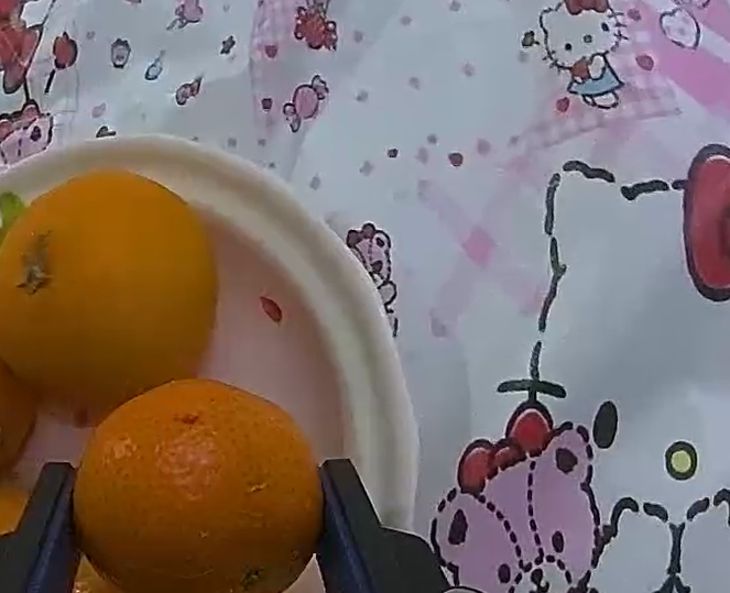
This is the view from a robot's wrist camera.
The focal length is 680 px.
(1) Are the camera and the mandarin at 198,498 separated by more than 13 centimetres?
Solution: No.
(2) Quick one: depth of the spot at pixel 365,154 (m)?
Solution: 0.176
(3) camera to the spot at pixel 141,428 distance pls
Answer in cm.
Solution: 10.3
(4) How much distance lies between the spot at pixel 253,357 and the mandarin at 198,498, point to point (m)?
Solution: 0.078
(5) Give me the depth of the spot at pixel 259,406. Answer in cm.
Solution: 11.3
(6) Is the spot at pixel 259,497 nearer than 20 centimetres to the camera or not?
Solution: Yes.
